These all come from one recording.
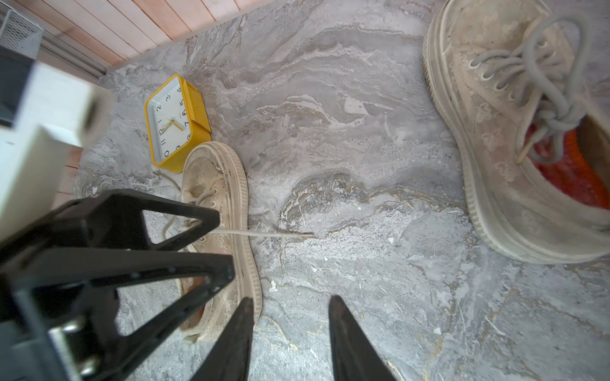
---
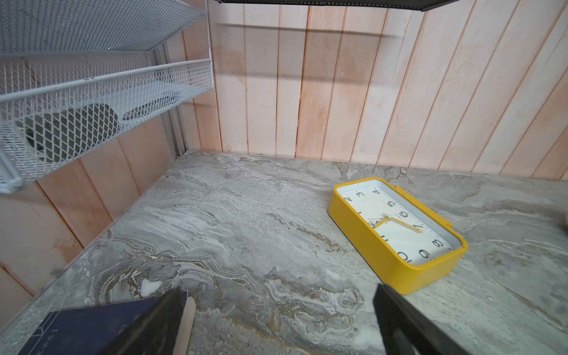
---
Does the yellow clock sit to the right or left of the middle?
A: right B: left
A
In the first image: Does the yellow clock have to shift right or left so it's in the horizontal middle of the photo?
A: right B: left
A
